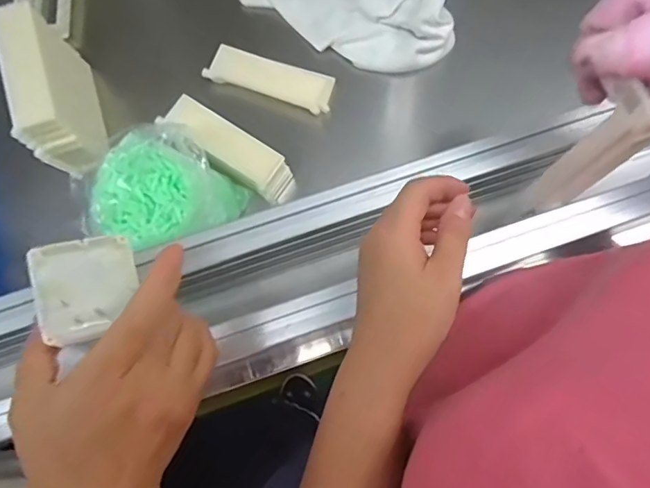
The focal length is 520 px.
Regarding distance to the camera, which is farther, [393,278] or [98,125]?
[98,125]

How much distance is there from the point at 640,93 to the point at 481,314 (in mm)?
165

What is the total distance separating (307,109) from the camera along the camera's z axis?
1.820 ft

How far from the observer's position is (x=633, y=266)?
26.2 cm

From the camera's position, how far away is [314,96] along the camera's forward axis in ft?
1.819

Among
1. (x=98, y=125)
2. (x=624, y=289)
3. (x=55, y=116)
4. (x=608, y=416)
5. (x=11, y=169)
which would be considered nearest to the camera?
(x=608, y=416)

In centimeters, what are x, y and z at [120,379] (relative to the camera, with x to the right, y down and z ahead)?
(-9.9, 6.6, 26.3)

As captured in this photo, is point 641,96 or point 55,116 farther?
point 55,116

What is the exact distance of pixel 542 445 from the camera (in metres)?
0.213

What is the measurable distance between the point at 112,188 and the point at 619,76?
0.405 m

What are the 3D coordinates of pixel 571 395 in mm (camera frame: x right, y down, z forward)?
(110, 67, 223)

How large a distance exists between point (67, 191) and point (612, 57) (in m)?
0.653

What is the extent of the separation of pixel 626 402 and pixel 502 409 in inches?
2.24

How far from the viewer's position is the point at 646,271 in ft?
0.836

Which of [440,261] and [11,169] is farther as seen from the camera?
[11,169]

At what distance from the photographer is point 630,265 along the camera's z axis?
0.866 ft

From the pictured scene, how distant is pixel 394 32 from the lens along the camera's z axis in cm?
56.2

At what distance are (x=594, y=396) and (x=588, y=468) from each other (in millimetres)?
34

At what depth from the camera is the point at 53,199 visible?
0.684m

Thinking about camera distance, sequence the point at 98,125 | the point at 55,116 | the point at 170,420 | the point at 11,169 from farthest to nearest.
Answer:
the point at 11,169
the point at 98,125
the point at 55,116
the point at 170,420

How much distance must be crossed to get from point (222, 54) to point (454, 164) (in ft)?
0.970

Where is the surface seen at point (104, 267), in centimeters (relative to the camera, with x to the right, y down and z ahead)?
(-12.5, 1.3, 30.8)

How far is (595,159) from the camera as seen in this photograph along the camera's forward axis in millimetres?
328
